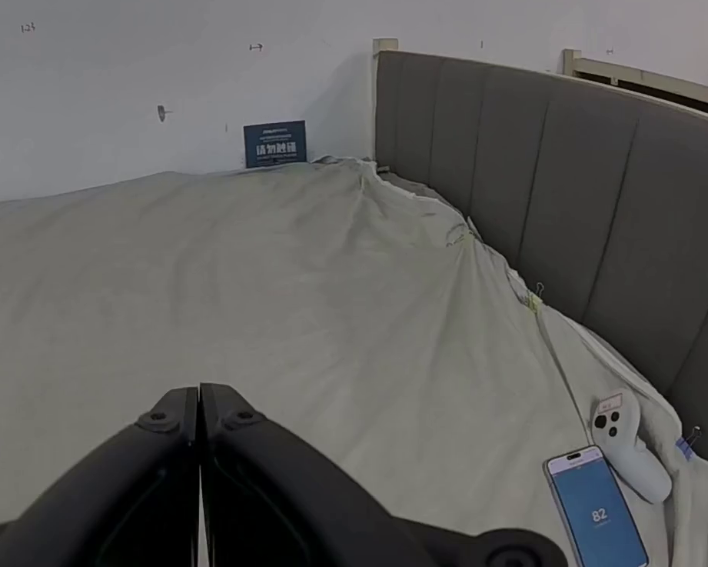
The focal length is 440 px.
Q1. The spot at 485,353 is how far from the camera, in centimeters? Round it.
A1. 54 cm

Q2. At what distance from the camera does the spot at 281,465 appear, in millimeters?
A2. 76 mm

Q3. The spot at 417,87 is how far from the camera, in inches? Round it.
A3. 36 in

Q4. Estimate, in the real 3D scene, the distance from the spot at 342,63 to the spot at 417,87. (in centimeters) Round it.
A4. 35 cm

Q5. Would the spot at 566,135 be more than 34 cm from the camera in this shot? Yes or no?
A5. Yes

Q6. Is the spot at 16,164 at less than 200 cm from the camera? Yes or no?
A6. Yes

